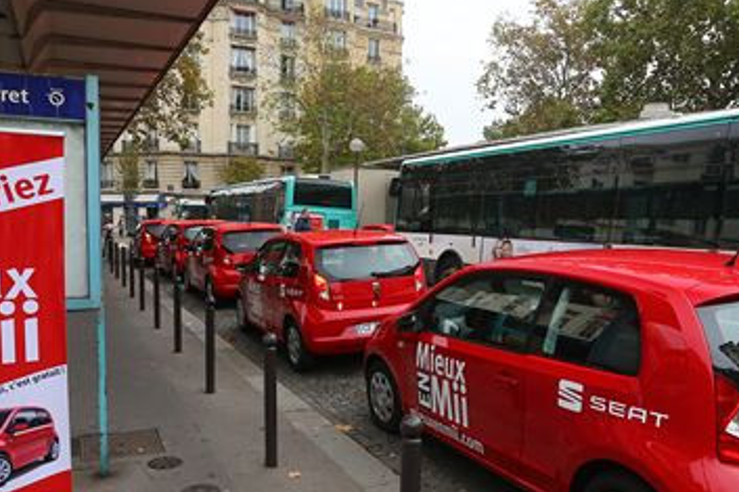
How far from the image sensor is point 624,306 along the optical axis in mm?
3084

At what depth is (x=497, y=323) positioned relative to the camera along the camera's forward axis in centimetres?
389

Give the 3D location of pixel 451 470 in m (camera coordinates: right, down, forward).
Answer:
(0.59, 1.62, 4.46)

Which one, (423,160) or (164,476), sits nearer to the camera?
(164,476)

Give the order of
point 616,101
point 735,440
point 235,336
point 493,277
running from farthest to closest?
point 616,101, point 235,336, point 493,277, point 735,440

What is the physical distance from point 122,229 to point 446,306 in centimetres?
4993

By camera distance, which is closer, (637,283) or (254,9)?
(637,283)

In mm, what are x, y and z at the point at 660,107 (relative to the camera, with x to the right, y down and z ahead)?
(5065, -2392, 10852)

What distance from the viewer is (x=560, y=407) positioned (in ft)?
10.6

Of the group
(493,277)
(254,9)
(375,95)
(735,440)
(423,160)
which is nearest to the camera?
(735,440)

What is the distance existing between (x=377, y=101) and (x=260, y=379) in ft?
105

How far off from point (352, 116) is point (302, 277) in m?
31.3

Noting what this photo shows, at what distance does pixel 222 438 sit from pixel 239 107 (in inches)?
2154

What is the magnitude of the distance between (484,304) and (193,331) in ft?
21.0

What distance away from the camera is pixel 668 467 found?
106 inches

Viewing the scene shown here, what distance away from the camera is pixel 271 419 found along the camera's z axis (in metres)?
4.50

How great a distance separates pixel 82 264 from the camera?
3886mm

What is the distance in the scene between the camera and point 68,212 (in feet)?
12.5

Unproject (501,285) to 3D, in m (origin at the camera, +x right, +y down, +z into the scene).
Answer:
(0.86, 0.26, 4.02)

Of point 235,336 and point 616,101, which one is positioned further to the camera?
point 616,101

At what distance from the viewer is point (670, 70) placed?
772 inches

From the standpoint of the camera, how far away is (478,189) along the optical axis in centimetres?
1284

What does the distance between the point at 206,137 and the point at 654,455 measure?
56.7 meters
